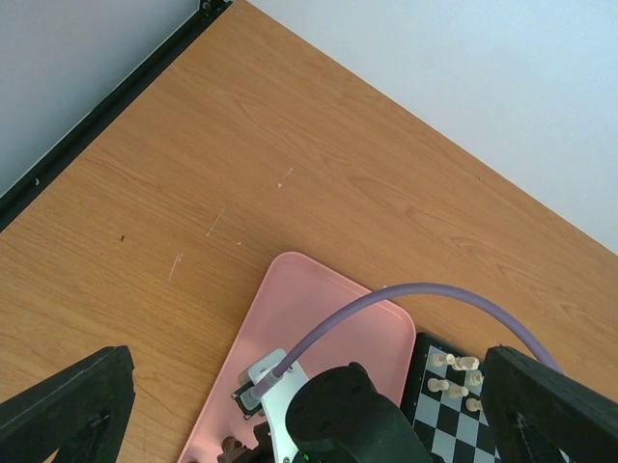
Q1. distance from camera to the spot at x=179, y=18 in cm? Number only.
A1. 61.1

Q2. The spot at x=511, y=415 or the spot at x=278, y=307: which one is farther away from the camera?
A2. spot at x=278, y=307

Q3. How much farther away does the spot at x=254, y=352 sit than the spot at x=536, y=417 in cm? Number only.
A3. 36.1

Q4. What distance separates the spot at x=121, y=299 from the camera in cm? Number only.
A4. 40.5

